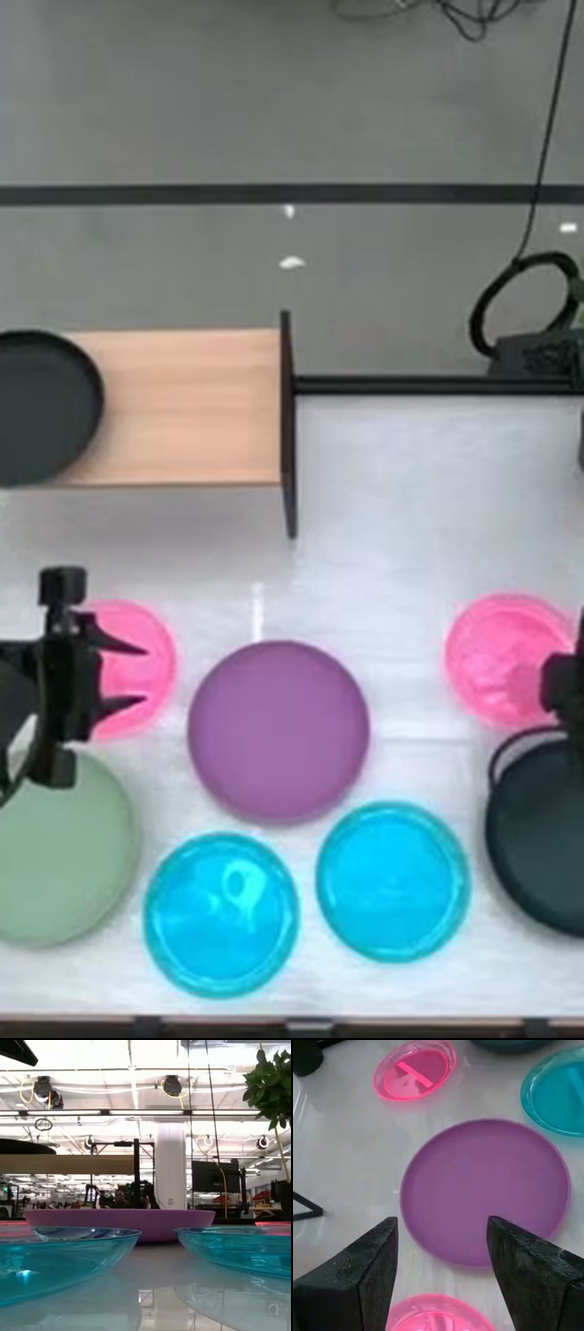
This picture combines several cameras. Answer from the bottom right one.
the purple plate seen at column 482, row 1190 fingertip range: 9.2 inches
